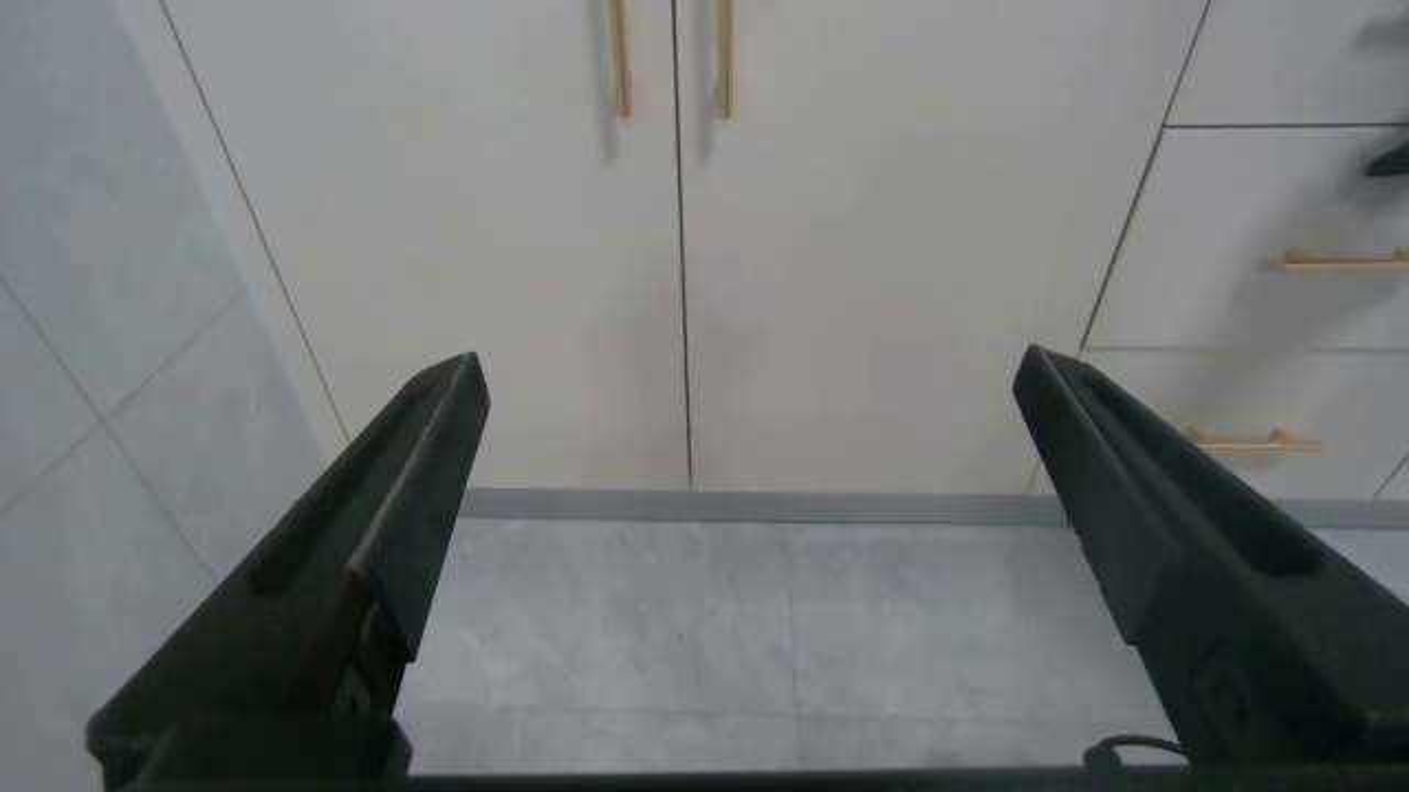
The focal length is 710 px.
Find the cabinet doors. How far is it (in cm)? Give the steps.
Pixel: (672, 221)
Edges: (267, 244), (679, 244)
Size in the image = 679 - 267 = 412 px
True size ~ 41.3 cm
Depth = focal length * true size / size in the image = 710 * 41.3 / 412 = 71.2 cm
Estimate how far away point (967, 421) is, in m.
0.823
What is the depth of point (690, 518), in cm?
101.6
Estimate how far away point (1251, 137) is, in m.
0.609
